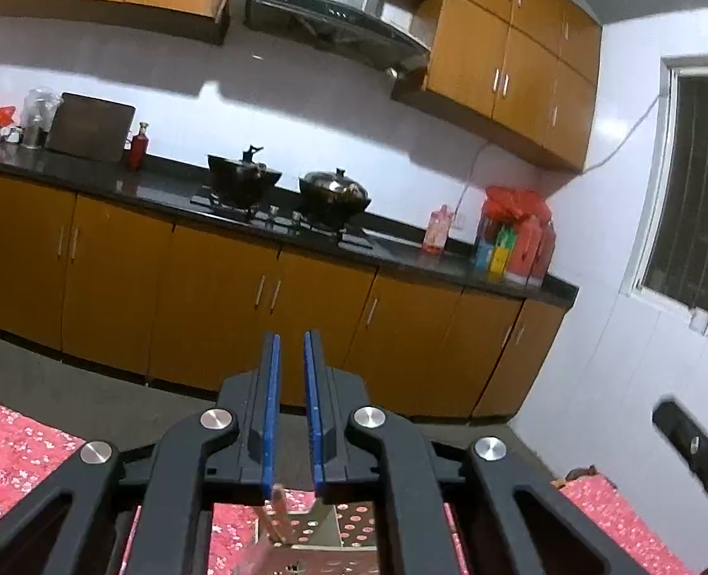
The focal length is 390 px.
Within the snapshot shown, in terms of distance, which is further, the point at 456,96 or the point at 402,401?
the point at 402,401

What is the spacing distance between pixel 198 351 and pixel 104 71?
1.404 m

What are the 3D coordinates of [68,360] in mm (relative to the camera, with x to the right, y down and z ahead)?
(-1149, 340, 1273)

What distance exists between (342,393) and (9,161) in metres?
1.618

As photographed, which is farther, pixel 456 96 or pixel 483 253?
pixel 483 253

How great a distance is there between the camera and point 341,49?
62.34 inches

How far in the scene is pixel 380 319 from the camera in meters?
1.550

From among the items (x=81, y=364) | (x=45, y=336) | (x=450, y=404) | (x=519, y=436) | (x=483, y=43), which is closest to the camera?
(x=45, y=336)

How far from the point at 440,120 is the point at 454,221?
56.9 cm

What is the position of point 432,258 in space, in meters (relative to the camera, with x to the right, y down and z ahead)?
(0.367, -0.129, 1.801)

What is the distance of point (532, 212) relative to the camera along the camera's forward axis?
1.979 meters

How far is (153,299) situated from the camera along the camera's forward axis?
126.7 centimetres

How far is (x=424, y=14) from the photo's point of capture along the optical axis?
61.34 inches

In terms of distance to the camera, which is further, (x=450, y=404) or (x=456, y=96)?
(x=450, y=404)

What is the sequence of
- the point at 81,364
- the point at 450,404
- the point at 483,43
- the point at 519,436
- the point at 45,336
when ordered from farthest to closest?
the point at 519,436
the point at 450,404
the point at 483,43
the point at 81,364
the point at 45,336

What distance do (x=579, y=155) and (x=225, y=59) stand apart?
1.964 meters

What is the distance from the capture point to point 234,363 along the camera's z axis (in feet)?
4.735

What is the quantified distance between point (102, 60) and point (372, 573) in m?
2.090

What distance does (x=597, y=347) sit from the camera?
1.668 meters

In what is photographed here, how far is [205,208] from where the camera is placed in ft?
4.209

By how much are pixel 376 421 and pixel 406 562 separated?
0.114ft

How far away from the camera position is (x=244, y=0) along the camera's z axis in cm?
119.0

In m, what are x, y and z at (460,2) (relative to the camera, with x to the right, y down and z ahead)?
(0.555, -1.276, 1.406)
